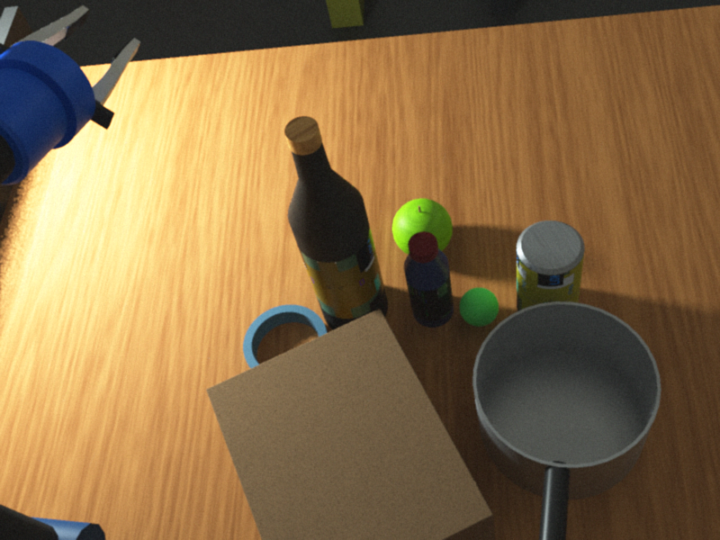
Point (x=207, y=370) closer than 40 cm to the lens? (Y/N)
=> N
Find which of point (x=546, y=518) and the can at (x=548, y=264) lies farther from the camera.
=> the can at (x=548, y=264)
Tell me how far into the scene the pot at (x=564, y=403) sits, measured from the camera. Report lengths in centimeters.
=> 87.5 cm
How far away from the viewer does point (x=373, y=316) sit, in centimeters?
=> 86.7 cm
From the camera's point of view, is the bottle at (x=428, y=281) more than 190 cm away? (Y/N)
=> N
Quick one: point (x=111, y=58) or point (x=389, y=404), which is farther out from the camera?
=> point (x=111, y=58)
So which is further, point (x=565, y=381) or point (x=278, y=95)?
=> point (x=278, y=95)
